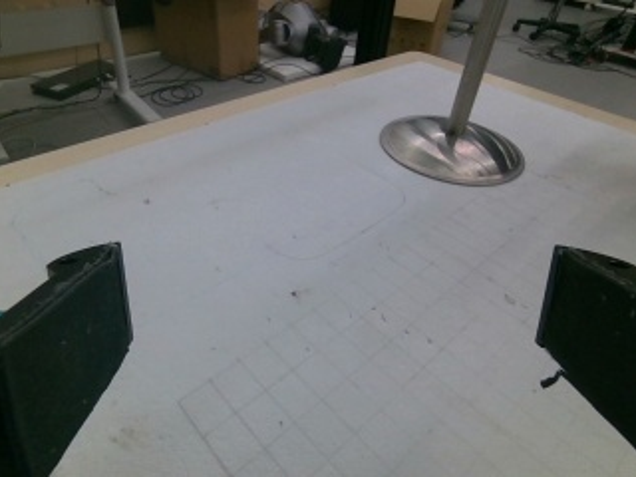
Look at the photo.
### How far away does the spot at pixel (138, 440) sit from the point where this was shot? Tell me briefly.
That's 20.5 cm.

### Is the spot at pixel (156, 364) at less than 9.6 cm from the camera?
no

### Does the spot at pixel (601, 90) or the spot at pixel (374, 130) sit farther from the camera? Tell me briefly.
The spot at pixel (601, 90).

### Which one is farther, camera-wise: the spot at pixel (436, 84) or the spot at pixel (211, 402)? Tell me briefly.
It's the spot at pixel (436, 84).

